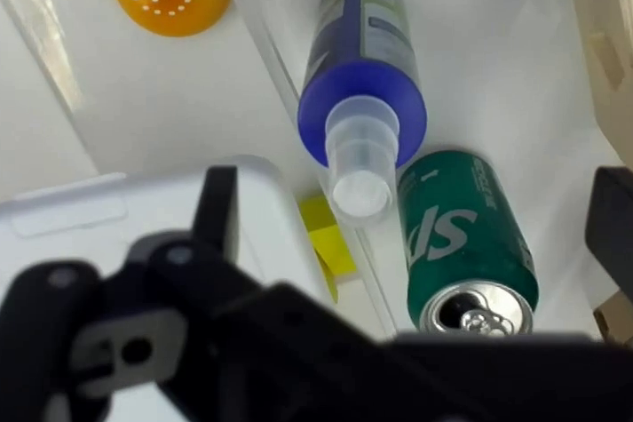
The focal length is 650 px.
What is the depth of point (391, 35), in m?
0.282
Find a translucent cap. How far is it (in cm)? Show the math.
Pixel: (361, 124)
Edges: (328, 160), (395, 160)
Size in pixels = 395 - 328 = 67 px
True size ≈ 2.2 cm
Depth = focal length * true size / size in pixels = 650 * 2.2 / 67 = 21.3 cm
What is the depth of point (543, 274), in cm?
44.5
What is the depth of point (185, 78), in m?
0.403
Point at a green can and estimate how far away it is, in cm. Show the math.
Pixel: (472, 282)
Edges: (405, 248), (523, 238)
Size in pixels = sqrt((523 - 405)^2 + (248 - 238)^2) = 118 px
True size ≈ 5.9 cm
Depth = focal length * true size / size in pixels = 650 * 5.9 / 118 = 32.5 cm
